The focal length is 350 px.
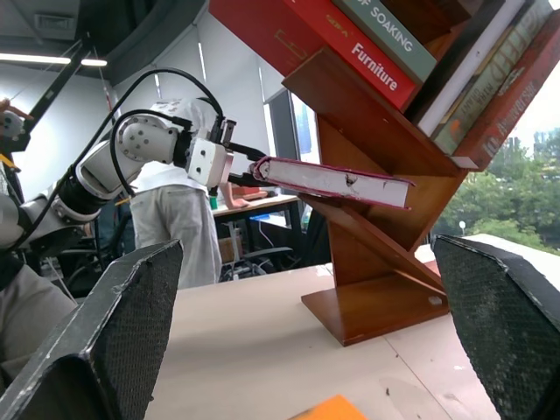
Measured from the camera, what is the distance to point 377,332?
17.02 inches

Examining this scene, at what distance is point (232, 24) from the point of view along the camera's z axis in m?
0.439

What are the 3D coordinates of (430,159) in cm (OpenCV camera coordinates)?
(20.1, -6.4, 44.4)

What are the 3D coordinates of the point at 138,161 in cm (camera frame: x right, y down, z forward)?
(-17.8, -6.2, 45.1)

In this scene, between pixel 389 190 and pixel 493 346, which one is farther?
pixel 389 190

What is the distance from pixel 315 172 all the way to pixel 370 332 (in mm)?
211

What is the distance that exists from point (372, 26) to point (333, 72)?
6.0 cm

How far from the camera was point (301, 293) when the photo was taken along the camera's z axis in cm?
59.0

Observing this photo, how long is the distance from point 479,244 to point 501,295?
0.017 m

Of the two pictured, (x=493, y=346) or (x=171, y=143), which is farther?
(x=171, y=143)

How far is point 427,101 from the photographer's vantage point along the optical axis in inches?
17.09

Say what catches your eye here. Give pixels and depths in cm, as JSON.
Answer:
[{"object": "book", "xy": [333, 179], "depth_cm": 39.6}]

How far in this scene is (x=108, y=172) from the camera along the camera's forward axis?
1.453 ft

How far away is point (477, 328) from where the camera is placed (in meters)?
0.080

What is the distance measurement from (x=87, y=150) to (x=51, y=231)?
0.383ft

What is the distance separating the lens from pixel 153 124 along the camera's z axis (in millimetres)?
429

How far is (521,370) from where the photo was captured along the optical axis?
2.56 inches

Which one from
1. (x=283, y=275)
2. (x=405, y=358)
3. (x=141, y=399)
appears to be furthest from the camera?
(x=283, y=275)
